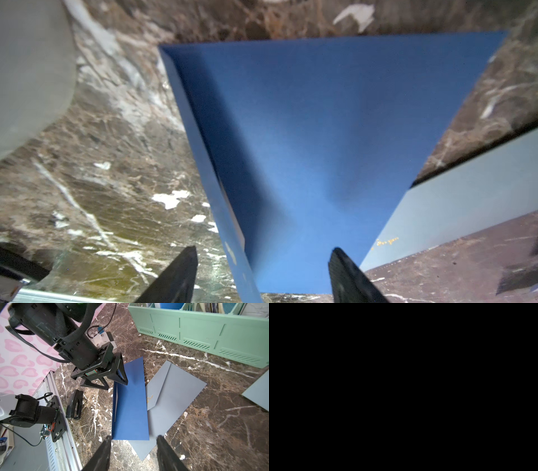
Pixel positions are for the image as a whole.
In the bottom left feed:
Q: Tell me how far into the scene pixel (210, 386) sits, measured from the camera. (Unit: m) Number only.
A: 0.204
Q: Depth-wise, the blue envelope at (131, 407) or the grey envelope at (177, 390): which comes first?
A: grey envelope
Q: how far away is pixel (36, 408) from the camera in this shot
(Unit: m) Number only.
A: 0.346
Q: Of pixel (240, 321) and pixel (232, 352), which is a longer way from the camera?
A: pixel (232, 352)
